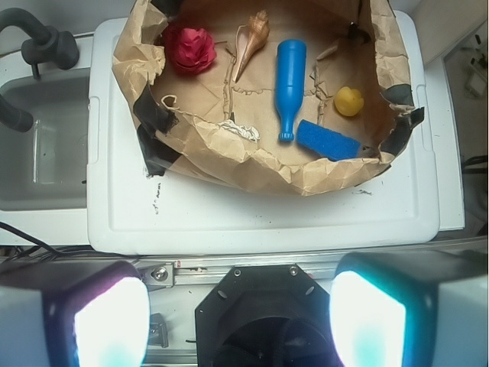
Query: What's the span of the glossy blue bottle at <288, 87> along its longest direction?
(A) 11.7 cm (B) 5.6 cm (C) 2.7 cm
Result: (A)
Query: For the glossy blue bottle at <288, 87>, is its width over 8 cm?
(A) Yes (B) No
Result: (B)
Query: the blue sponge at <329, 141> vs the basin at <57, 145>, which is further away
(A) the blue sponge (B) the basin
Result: (B)
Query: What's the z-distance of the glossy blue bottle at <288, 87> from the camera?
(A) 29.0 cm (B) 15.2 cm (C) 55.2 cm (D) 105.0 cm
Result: (A)
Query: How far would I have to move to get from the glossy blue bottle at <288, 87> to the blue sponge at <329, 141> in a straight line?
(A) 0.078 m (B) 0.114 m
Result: (A)
